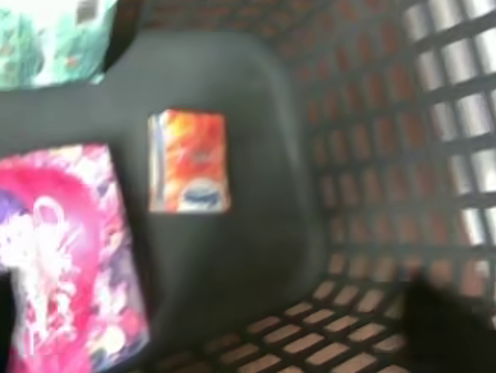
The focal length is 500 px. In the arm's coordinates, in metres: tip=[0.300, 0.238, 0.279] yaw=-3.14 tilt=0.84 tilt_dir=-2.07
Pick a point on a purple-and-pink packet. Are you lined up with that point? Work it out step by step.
Purple-and-pink packet: pixel (22, 255)
Spot straight below the gripper: (28, 260)
Error right in the image ~ -0.003 m
Error up in the image ~ 0.003 m
Image right, in the arm's axes = (cos(yaw), sin(yaw)) = (cos(-3.14), sin(-3.14)) = (-1.000, -0.002)
Image up, in the arm's axes = (-sin(yaw), cos(yaw)) = (0.002, -1.000)
Move = error right * image right + error up * image up = -0.003 * (-1.000, -0.002) + 0.003 * (0.002, -1.000) = (0.003, -0.003) m
Target = tip + move = (0.300, 0.238) + (0.003, -0.003) = (0.303, 0.235) m
Distance to move = sqrt(0.003**2 + (-0.003)**2) = 0.004 m
Lined up (within 0.02 m)? 0.004 < 0.02, so yes
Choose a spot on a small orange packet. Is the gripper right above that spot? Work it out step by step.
Small orange packet: pixel (184, 160)
Spot straight below the gripper: (28, 260)
Error right in the image ~ 0.106 m
Error up in the image ~ 0.069 m
Image right, in the arm's axes = (cos(yaw), sin(yaw)) = (cos(-3.14), sin(-3.14)) = (-1.000, -0.002)
Image up, in the arm's axes = (-sin(yaw), cos(yaw)) = (0.002, -1.000)
Move = error right * image right + error up * image up = 0.106 * (-1.000, -0.002) + 0.069 * (0.002, -1.000) = (-0.106, -0.069) m
Target = tip + move = (0.300, 0.238) + (-0.106, -0.069) = (0.194, 0.169) m
Distance to move = sqrt((-0.106)**2 + (-0.069)**2) = 0.126 m
Lined up (within 0.02 m)? 0.126 >= 0.02, so no
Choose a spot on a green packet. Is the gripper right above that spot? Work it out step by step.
Green packet: pixel (46, 15)
Spot straight below the gripper: (28, 260)
Error right in the image ~ -0.009 m, ignoring height (the point only appears right of the landing spot because of the viewpoint)
Error up in the image ~ 0.125 m
Image right, in the arm's axes = (cos(yaw), sin(yaw)) = (cos(-3.14), sin(-3.14)) = (-1.000, -0.002)
Image up, in the arm's axes = (-sin(yaw), cos(yaw)) = (0.002, -1.000)
Move = error right * image right + error up * image up = -0.009 * (-1.000, -0.002) + 0.125 * (0.002, -1.000) = (0.009, -0.125) m
Target = tip + move = (0.300, 0.238) + (0.009, -0.125) = (0.309, 0.113) m
Distance to move = sqrt(0.009**2 + (-0.125)**2) = 0.125 m
Lined up (within 0.02 m)? 0.125 >= 0.02, so no
